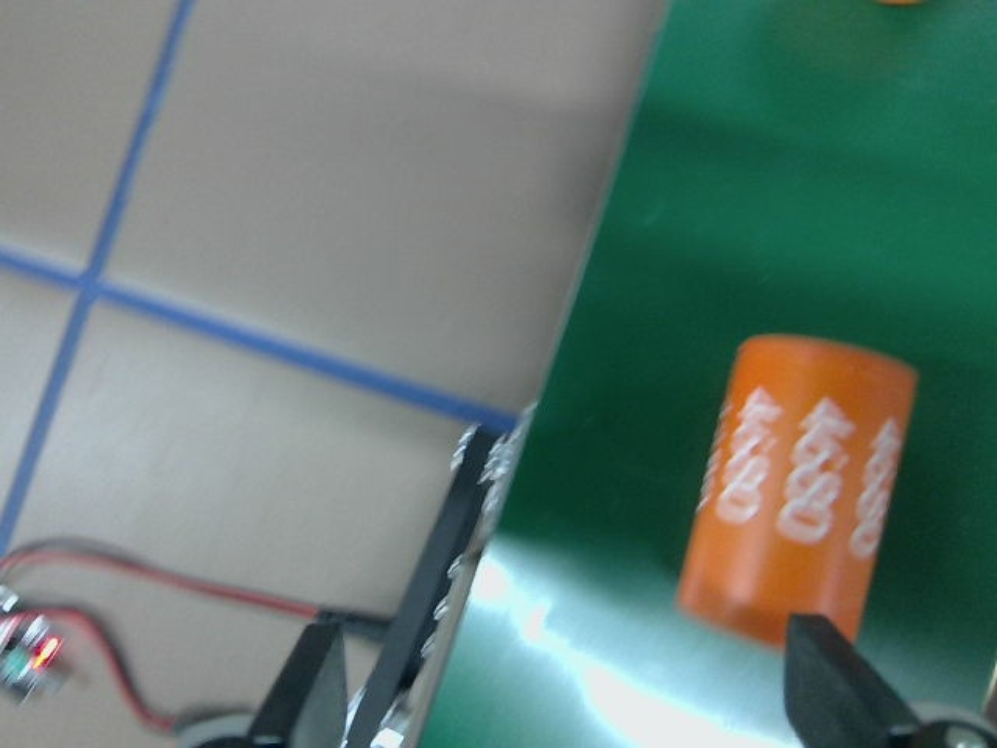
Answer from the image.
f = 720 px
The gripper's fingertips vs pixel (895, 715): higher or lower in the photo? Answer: Higher
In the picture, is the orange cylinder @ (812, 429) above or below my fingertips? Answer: Above
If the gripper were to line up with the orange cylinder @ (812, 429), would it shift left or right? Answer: Right
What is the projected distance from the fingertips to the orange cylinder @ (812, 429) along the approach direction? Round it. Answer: About 3 centimetres
